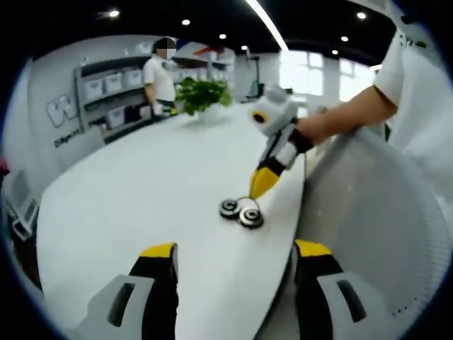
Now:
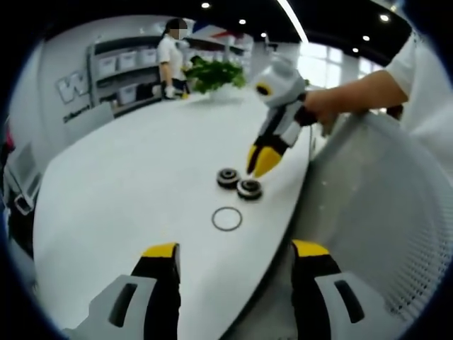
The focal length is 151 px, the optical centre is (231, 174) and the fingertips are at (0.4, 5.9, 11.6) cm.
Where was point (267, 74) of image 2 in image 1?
[263, 103]
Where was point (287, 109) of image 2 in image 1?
[282, 133]
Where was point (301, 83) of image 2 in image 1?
[292, 107]
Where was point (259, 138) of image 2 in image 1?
[260, 164]
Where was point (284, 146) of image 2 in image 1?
[281, 168]
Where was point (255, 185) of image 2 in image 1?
[257, 214]
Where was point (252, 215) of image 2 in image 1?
[257, 242]
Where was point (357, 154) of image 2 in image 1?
[350, 169]
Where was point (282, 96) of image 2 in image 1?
[277, 122]
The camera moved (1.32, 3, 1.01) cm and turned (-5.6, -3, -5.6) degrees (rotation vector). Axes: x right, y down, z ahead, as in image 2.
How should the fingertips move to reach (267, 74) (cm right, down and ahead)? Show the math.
In image 1: (263, 103)
Lens distortion: too large to triangulate
Depth by eye: about 18.1 cm
Right of the camera: about 5.4 cm
Down from the camera: about -14.6 cm
Offset = (right, down, depth) - fingertips = (5.4, -14.6, 18.1) - (0.4, 5.9, 11.6) = (5.0, -20.5, 6.5) cm
Between the fingers? no
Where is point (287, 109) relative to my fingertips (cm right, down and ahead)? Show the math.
In image 1: (282, 133)
Lens distortion: too large to triangulate
Depth by eye: about 20.8 cm
Right of the camera: about 8.7 cm
Down from the camera: about -10.1 cm
Offset = (right, down, depth) - fingertips = (8.7, -10.1, 20.8) - (0.4, 5.9, 11.6) = (8.3, -16.0, 9.2) cm
Between the fingers? no
